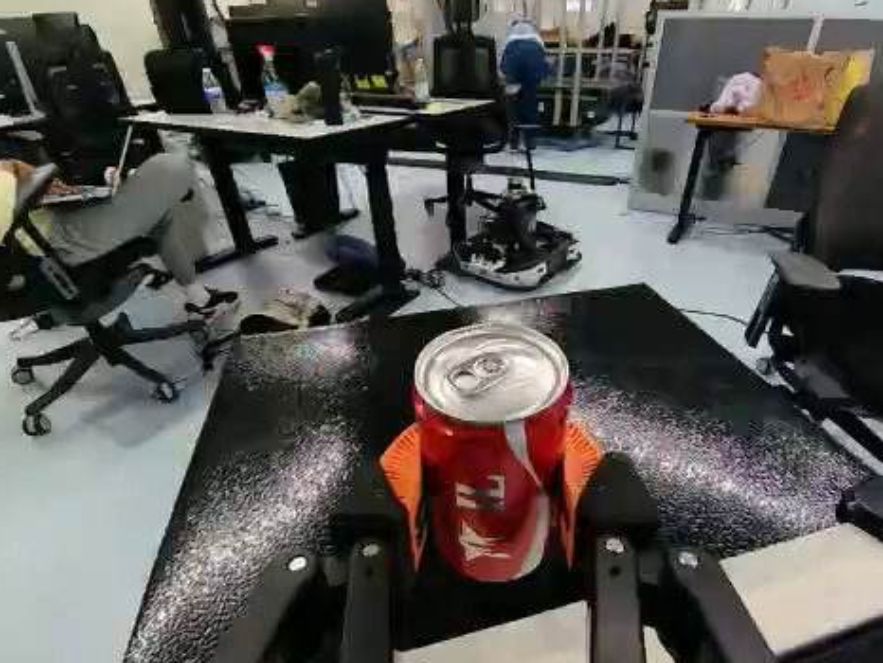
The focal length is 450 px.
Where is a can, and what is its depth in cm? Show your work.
Pixel: (489, 381)
Edges: (421, 451), (561, 451)
Apparent span = 561 - 421 = 140 px
Physical span: about 5.2 cm
Distance from the camera = focal length * physical span / apparent span = 450 * 5.2 / 140 = 16.7 cm
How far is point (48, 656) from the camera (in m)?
0.922
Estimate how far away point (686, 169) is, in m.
3.227
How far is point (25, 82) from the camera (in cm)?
228.0
